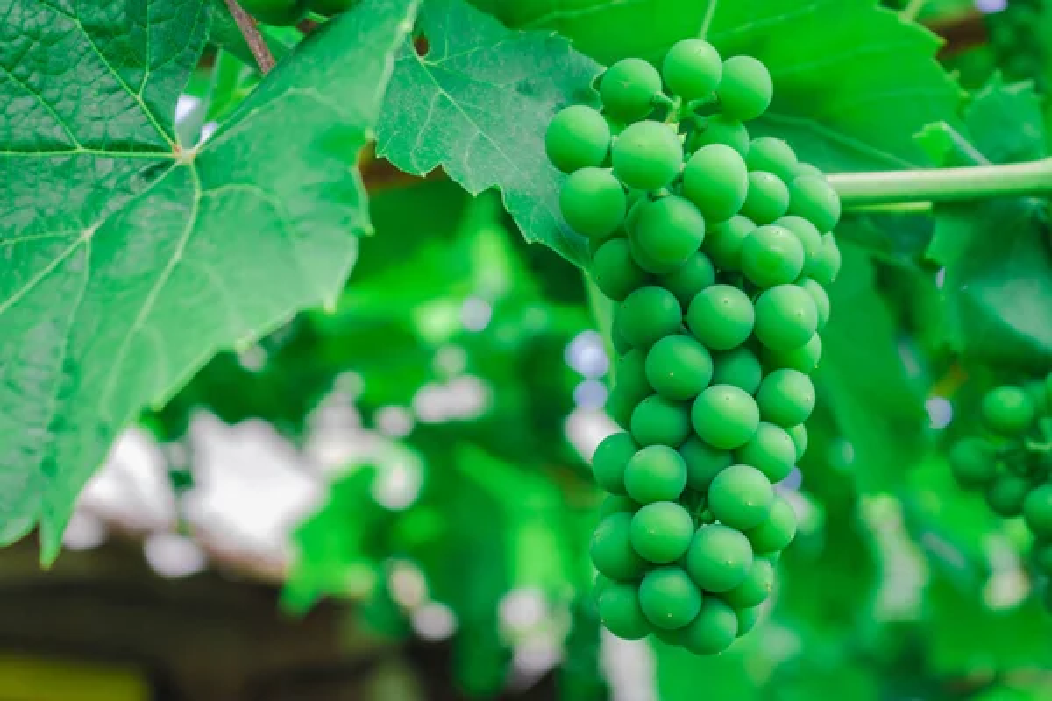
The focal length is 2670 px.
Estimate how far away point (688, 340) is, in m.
0.570
